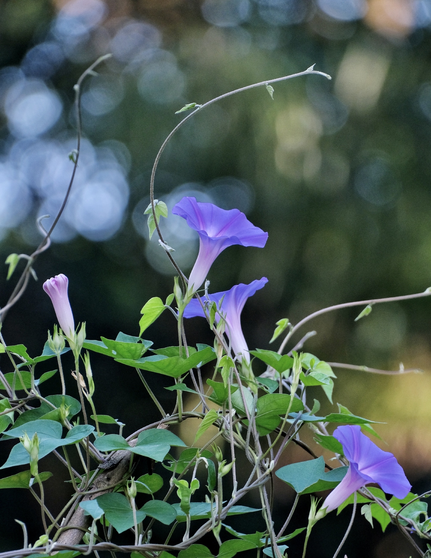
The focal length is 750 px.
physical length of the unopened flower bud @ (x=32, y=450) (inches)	1.0
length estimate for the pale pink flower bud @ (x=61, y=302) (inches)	1.6
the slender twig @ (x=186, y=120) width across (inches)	0.1
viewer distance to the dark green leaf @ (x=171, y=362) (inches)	18.1
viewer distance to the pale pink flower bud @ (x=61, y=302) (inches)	19.2
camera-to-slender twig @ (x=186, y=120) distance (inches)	18.5
